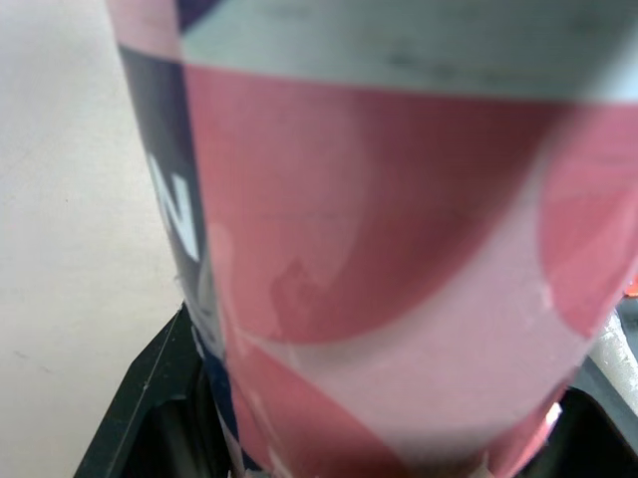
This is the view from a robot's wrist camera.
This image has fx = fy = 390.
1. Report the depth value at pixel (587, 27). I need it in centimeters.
approx. 4.5 centimeters
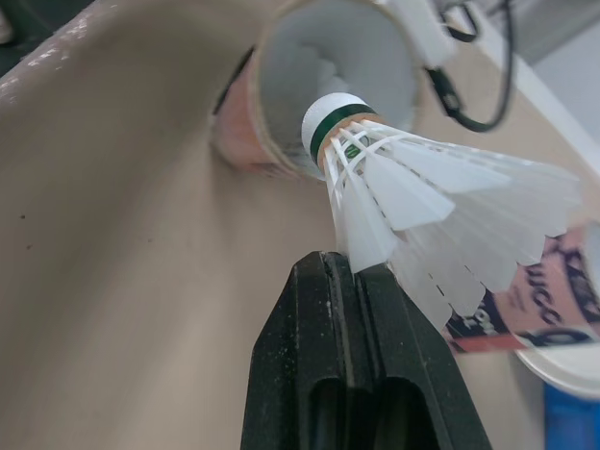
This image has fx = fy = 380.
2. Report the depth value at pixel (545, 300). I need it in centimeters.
approx. 20.0 centimeters
